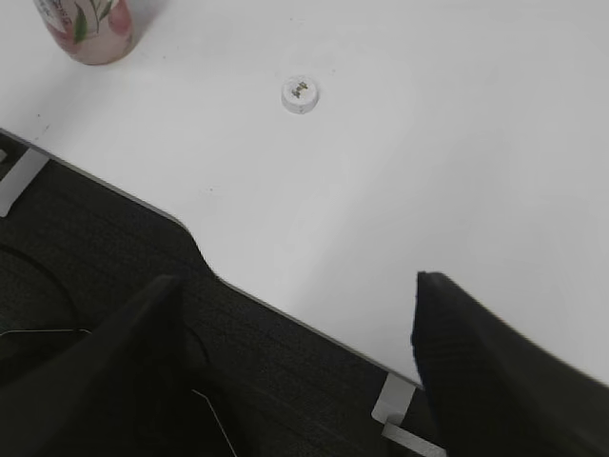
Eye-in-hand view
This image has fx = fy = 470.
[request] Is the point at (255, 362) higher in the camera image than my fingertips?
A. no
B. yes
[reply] A
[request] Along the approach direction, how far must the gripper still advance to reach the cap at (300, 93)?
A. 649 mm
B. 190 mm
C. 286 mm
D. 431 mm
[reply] C
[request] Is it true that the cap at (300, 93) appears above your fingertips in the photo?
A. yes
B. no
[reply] A
